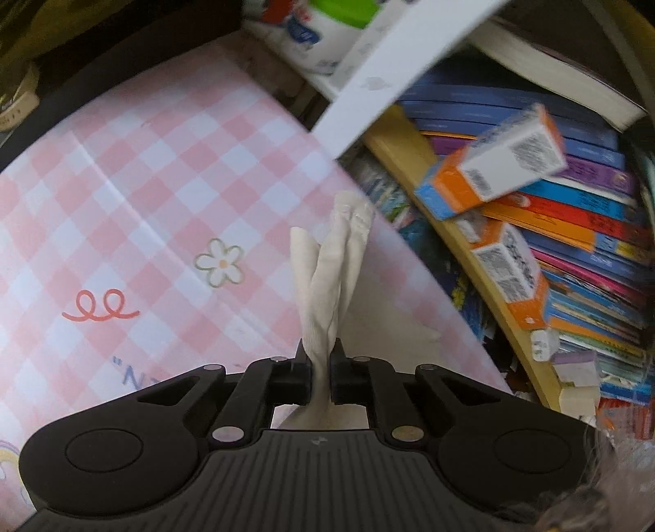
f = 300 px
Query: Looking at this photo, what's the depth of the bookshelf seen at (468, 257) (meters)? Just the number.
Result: 0.294
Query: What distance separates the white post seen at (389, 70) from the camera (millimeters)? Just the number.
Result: 188
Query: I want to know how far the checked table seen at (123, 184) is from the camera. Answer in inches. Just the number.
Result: 7.9
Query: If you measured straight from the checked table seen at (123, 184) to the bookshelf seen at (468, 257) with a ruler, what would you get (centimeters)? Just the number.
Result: 33.0
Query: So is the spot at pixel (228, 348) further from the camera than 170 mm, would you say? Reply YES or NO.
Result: YES
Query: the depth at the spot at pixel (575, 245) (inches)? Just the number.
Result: 9.0
